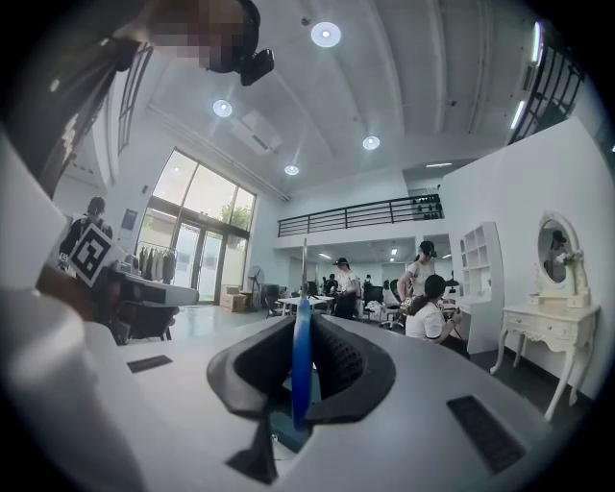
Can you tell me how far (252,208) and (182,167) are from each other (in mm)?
2974

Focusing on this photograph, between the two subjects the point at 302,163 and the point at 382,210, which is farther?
the point at 302,163

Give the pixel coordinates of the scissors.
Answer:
(301, 357)

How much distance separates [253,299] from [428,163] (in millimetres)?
7713

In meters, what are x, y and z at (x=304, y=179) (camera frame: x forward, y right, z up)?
(6.244, -0.052, 2.930)

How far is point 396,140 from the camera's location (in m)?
4.068

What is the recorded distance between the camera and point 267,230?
5.951m

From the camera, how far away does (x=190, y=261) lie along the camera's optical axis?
365.0 centimetres

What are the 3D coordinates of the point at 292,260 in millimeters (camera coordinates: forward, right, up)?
(7158, -631, -844)

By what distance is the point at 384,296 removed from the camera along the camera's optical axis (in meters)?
3.412

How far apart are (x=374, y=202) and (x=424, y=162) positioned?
7.775 feet

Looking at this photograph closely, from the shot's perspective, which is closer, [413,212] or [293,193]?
[413,212]

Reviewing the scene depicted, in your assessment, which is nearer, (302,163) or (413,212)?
(413,212)

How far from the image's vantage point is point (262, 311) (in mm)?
4321

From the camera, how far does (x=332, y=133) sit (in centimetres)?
422.0

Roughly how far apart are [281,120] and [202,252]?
4.823m

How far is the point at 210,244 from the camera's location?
4260 mm

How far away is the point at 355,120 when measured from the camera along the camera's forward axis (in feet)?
12.022
